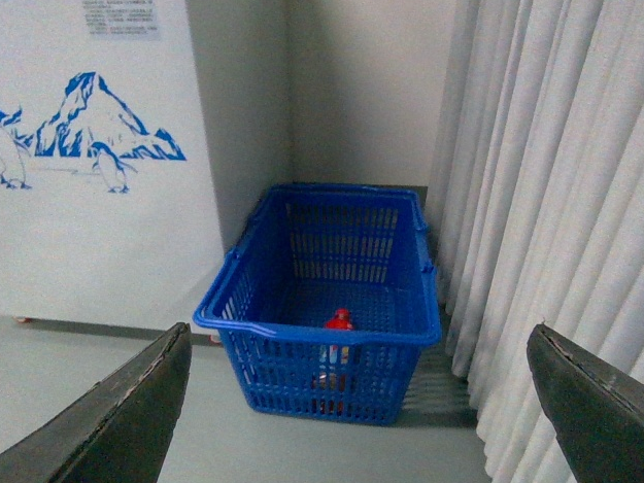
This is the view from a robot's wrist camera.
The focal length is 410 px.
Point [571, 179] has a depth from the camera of 41 centimeters.
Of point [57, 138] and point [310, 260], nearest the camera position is point [57, 138].
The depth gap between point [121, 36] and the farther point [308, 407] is 18 centimeters.
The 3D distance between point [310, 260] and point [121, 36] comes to 60 centimeters.
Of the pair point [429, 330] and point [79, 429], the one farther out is point [429, 330].
